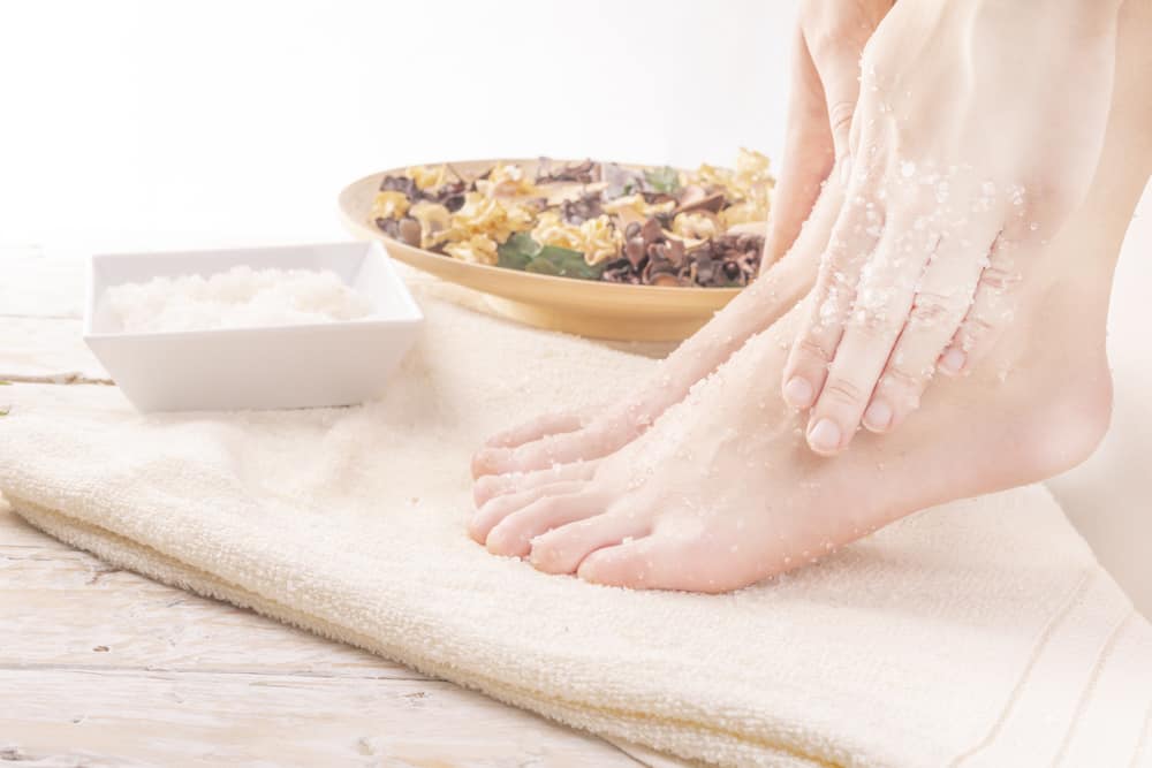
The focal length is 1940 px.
how long is the white square bowl at (257, 348)
Answer:
roughly 13.0 centimeters
Checking: how far is the white square bowl at (257, 348) from my camera right now?
Answer:
roughly 74.9 centimeters
